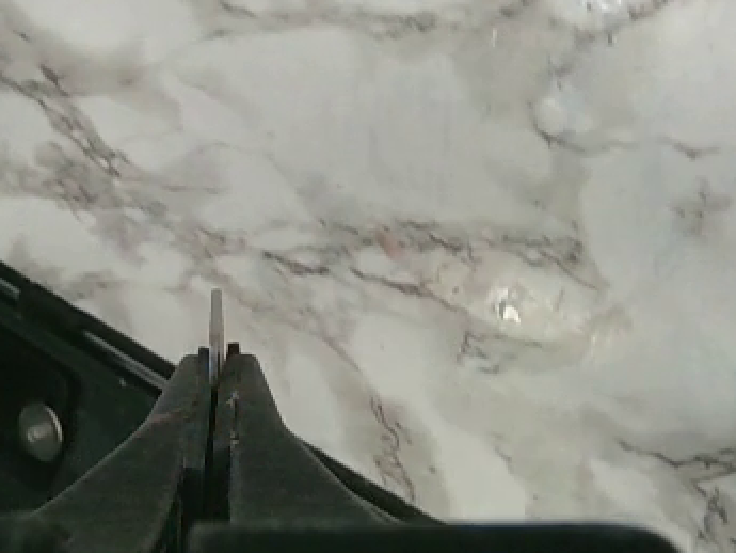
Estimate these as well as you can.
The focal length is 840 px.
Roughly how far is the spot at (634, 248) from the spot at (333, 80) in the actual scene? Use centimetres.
12.4 cm

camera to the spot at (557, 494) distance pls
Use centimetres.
30.4 cm

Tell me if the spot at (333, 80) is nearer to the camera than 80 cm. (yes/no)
yes

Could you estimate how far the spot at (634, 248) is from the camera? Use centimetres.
28.3 cm

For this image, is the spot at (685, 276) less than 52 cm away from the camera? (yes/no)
yes

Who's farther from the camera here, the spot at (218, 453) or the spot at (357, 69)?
the spot at (357, 69)

